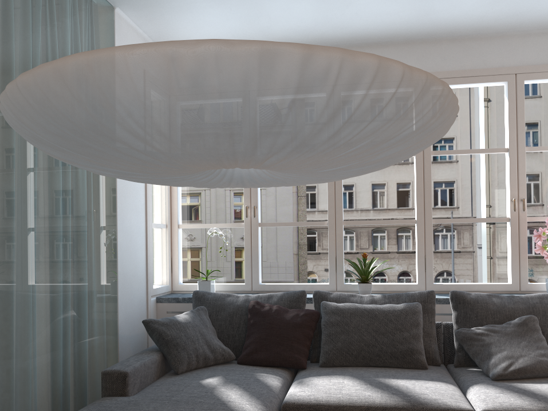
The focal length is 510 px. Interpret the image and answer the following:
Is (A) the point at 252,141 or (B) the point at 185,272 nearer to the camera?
(A) the point at 252,141

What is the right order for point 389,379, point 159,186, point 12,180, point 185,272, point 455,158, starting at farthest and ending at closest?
point 185,272 > point 455,158 > point 159,186 > point 389,379 > point 12,180

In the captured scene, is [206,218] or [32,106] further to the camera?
[206,218]

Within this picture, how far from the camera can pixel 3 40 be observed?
7.73 feet

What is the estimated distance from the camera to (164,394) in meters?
2.57

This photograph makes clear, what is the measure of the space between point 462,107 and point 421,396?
56.8 meters

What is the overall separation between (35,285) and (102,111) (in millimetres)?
1595

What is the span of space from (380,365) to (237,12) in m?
2.51

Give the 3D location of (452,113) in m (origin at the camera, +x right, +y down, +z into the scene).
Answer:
(0.52, -0.27, 1.50)

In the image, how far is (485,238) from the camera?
83.4ft

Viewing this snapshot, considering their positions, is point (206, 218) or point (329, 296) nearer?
point (329, 296)

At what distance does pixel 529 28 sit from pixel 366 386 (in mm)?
2936

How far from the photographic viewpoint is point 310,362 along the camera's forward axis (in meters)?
3.33

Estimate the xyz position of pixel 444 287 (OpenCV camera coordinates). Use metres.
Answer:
(1.31, 0.63, 3.86)

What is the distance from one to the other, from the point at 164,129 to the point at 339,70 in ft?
1.44

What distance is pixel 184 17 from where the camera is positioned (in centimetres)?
360

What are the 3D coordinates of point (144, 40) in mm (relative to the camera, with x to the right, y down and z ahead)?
(-974, -1235, 3898)

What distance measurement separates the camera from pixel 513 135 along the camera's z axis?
386 cm

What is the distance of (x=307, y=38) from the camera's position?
398cm

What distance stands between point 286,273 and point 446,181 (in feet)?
68.8

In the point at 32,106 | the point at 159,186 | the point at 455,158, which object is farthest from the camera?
the point at 455,158

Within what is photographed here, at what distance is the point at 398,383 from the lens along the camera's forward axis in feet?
8.85

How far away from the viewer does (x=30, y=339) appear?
2.42m
